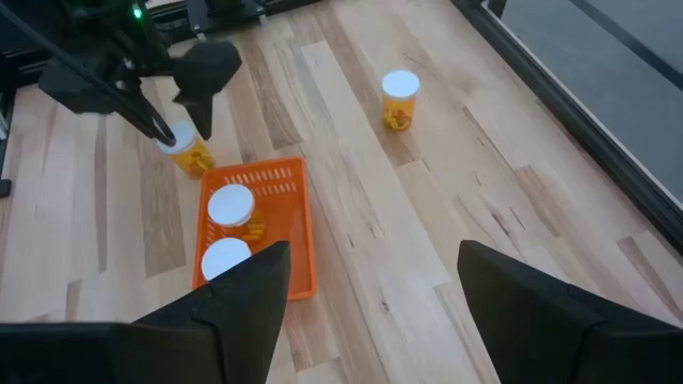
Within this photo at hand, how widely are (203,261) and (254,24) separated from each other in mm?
454

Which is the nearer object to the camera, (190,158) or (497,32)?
(190,158)

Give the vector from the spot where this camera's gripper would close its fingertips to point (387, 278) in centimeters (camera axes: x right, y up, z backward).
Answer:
(3.7, -7.0, -25.2)

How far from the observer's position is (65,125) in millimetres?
508

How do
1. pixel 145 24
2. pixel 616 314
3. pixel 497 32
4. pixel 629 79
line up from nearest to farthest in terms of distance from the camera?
1. pixel 616 314
2. pixel 145 24
3. pixel 497 32
4. pixel 629 79

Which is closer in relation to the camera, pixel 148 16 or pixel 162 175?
pixel 148 16

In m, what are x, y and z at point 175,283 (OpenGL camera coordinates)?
(-0.182, -0.097, -0.376)

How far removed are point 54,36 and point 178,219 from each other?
215mm

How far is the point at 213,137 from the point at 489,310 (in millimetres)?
456

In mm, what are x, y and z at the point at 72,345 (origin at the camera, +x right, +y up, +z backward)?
(-28, -15, -35)

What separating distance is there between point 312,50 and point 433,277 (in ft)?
1.29

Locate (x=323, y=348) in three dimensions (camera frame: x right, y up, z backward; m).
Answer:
(-0.018, -0.149, -0.332)

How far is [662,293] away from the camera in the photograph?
332mm

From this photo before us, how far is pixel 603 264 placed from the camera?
1.149ft

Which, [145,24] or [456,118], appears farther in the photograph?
[456,118]

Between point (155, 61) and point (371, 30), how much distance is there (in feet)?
1.18

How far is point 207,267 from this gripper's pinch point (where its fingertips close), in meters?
0.24

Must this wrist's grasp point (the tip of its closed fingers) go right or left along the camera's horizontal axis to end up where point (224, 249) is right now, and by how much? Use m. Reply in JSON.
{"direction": "left", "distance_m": 0.119}

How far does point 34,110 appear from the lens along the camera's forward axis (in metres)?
0.53

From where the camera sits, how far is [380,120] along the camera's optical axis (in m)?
0.47

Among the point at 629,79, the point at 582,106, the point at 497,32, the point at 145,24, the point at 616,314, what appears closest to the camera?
the point at 616,314

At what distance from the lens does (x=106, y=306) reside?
369mm

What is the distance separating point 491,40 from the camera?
521mm

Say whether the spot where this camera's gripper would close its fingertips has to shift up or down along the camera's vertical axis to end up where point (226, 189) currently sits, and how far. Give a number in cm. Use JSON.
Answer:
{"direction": "up", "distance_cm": 2.3}

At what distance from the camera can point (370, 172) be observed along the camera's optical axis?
427 mm

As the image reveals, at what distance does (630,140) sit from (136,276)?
6.008ft

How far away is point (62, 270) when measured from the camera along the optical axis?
15.49 inches
